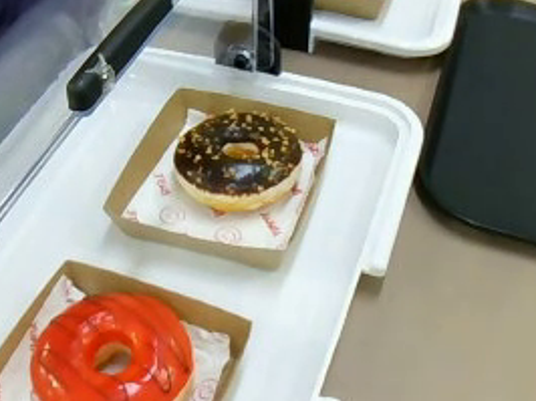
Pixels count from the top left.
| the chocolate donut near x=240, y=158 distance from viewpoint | 21.1 inches |
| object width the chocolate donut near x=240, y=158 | 3.7 inches |
